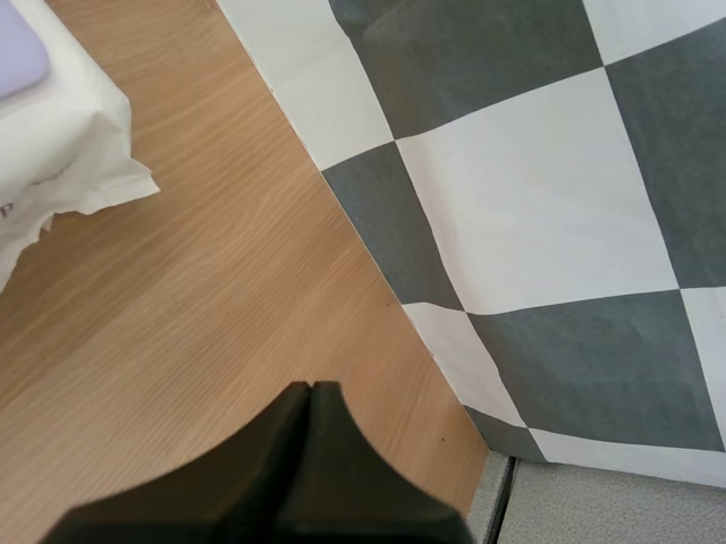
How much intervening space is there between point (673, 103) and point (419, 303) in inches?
10.53

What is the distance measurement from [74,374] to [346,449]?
0.222m

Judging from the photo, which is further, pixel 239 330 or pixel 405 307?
pixel 405 307

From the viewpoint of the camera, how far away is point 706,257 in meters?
0.256

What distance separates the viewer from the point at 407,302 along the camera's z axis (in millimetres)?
444

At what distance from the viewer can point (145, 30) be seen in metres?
0.284

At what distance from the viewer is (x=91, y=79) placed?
0.634 ft

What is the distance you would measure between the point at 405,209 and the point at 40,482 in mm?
291

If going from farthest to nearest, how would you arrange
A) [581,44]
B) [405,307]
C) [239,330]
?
[405,307] → [239,330] → [581,44]

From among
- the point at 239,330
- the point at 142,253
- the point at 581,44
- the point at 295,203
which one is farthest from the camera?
the point at 295,203

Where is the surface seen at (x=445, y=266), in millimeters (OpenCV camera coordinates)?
(67, -8, 370)

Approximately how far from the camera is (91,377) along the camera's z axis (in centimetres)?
24.1

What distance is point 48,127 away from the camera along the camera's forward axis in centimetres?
17.7

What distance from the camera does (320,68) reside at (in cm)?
32.5

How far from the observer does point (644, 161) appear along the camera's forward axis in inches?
9.20

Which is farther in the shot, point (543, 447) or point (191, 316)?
point (543, 447)

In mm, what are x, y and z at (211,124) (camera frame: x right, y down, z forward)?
(-110, -109, 313)

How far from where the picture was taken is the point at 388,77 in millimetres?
295

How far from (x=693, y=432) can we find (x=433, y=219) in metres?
0.263

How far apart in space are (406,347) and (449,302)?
0.264ft

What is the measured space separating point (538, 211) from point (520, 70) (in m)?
0.092

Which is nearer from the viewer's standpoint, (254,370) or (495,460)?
(254,370)

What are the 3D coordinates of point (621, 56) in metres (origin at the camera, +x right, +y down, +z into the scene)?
(0.120, -0.104, 0.204)
